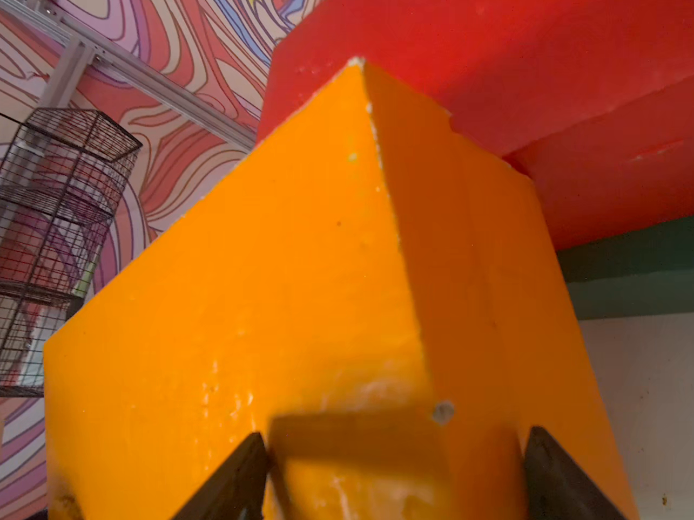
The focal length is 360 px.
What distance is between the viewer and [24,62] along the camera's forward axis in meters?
0.655

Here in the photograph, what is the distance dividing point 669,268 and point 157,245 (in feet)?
0.885

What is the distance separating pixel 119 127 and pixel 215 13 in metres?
0.256

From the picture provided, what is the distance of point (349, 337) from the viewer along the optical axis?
0.086 m

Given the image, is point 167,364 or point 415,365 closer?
point 415,365

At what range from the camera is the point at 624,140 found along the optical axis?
14.1 cm

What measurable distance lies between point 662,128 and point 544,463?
139 mm

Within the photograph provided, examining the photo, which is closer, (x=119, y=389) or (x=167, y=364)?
(x=167, y=364)

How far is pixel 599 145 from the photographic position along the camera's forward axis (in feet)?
0.476

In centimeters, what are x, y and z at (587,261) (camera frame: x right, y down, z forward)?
(16.6, 0.1, 22.8)

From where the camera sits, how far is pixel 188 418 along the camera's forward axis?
138mm

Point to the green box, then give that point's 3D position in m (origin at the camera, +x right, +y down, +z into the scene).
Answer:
[665, 261], at (0.193, 0.001, 0.194)

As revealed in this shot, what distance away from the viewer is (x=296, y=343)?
9.8 centimetres

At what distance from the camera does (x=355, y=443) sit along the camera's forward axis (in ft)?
0.274

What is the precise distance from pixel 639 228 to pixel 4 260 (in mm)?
783

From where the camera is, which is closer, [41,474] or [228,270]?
[228,270]

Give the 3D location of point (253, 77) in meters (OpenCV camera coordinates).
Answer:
(-0.174, -0.329, 0.721)

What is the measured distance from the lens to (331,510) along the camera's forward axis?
3.42 inches
